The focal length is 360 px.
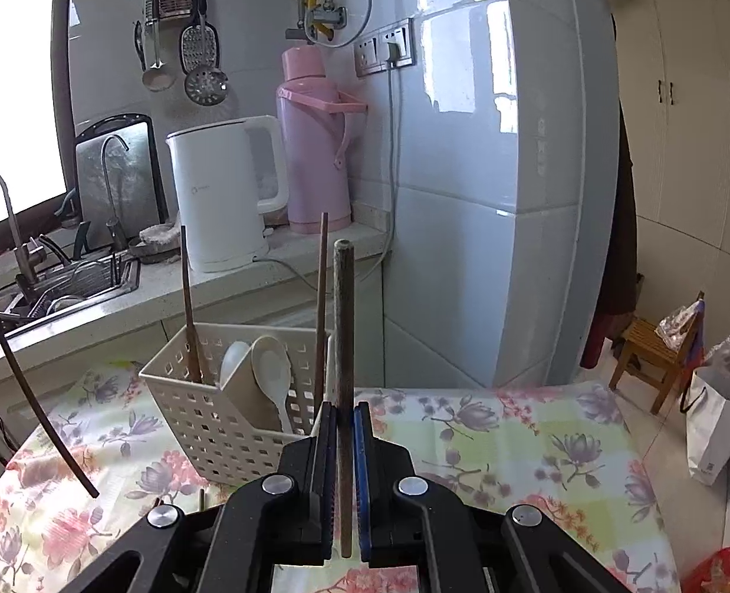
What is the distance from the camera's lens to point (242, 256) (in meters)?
0.59

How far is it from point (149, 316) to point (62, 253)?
524mm

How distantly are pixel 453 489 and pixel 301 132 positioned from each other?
63.5 centimetres

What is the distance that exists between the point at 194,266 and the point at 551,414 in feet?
1.97

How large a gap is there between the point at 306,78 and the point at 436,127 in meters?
0.29

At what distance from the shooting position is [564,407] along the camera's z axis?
38.9cm

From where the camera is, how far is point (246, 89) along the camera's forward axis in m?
0.78

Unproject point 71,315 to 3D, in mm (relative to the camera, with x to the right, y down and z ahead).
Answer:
(-507, 22, 479)

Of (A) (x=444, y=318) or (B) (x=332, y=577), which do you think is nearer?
(B) (x=332, y=577)

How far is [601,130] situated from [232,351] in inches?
24.28

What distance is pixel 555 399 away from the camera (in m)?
0.40

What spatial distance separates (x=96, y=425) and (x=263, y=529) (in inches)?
19.17

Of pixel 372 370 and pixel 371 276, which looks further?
pixel 372 370

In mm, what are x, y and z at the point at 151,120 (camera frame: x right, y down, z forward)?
(-580, -506, 800)

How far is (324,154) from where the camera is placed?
0.67 m

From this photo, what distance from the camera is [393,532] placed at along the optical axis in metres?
0.06

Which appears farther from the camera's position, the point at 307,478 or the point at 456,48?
the point at 456,48

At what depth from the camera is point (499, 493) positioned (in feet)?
0.97

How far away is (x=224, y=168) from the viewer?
20.62 inches

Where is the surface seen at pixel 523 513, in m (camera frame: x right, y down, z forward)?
(0.034, 0.044, 0.061)

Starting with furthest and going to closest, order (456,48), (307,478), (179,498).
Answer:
1. (456,48)
2. (179,498)
3. (307,478)

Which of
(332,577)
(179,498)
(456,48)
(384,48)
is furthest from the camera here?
(384,48)

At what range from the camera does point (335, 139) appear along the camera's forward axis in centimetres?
66.2
